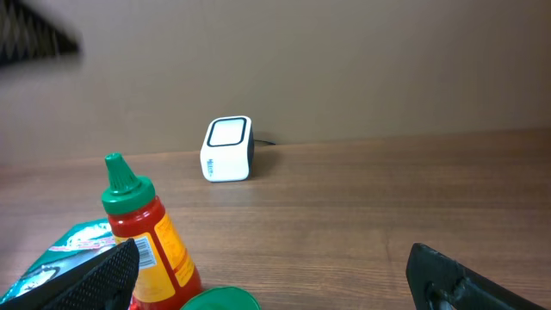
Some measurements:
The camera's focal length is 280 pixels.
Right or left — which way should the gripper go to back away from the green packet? right
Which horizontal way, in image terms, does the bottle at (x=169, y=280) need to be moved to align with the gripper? right
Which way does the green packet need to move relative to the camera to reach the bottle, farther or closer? closer
